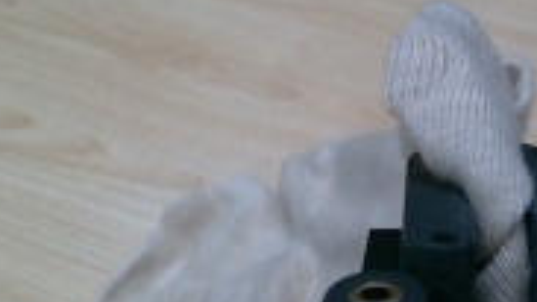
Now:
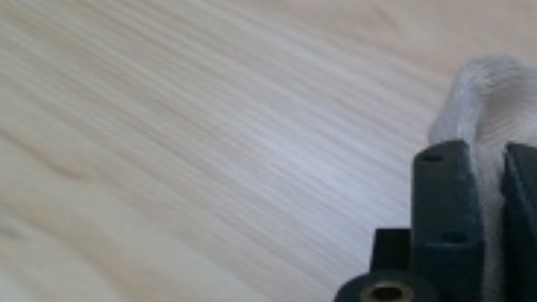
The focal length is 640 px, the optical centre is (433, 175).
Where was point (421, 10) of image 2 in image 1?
[126, 134]
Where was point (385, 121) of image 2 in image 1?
[83, 225]
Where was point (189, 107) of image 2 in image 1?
out of view
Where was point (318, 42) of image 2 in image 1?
[37, 172]
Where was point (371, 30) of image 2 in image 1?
[82, 156]
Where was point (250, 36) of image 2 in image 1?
out of view
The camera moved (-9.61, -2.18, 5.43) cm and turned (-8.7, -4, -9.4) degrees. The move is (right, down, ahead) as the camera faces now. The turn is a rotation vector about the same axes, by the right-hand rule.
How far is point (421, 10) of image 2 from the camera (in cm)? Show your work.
In image 1: (126, 134)
Lens distortion: small
Corrected for the turn = (126, 134) rotated by (8.7, 4, 9.4) degrees = (190, -9)
Disparity in x = 190 - 421 = -231 px
Pixels from centre = 190 - 433 = -243 px
Depth = (focal length × move right - pixels from centre × move ahead) / disparity = (640 × (-9.61) - (-243) × 5.43) / (-231) = (-6150.4 - (-1319.49)) / (-231) = -4830.91 / (-231) = 20.9 cm
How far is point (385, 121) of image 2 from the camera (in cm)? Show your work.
In image 1: (83, 225)
Lens distortion: small
Corrected for the turn = (83, 225) rotated by (8.7, 4, 9.4) degrees = (141, 75)
Disparity in x = 141 - 385 = -244 px
Pixels from centre = 141 - 433 = -292 px
Depth = (focal length × move right - pixels from centre × move ahead) / disparity = (640 × (-9.61) - (-292) × 5.43) / (-244) = (-6150.4 - (-1585.56)) / (-244) = -4564.84 / (-244) = 18.7 cm
